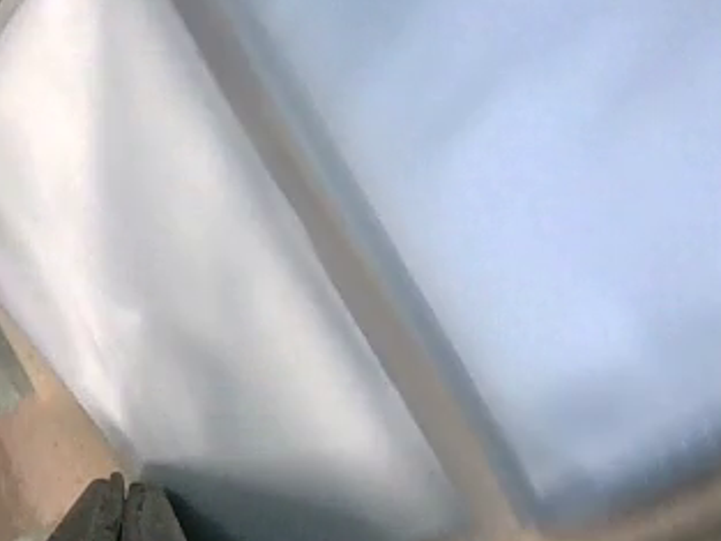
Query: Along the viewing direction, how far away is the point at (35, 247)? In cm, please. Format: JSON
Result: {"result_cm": 15.2}
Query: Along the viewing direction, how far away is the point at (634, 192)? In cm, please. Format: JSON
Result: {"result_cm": 9.0}
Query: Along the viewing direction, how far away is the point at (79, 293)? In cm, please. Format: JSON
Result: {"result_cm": 14.5}
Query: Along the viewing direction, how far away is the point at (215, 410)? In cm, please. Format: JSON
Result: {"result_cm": 13.0}
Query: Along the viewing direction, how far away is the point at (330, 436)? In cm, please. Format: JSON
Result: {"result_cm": 11.6}
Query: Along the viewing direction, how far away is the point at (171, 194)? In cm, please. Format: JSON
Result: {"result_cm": 12.8}
